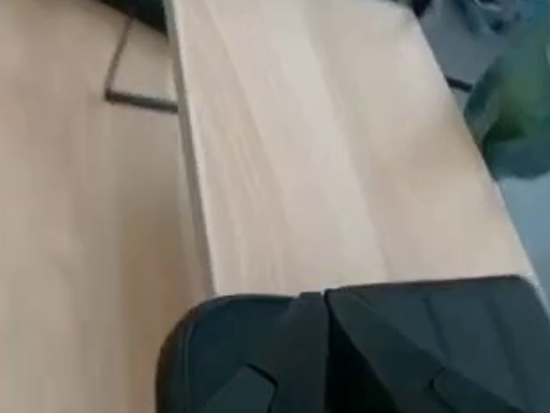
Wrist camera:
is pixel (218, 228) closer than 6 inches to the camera no
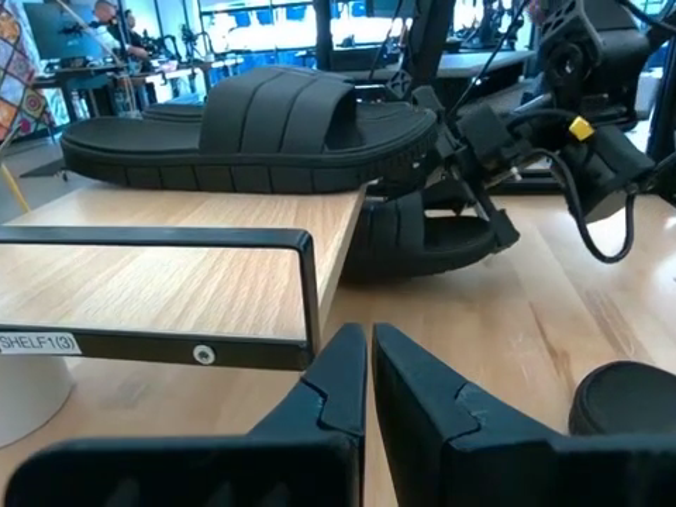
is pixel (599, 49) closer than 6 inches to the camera no
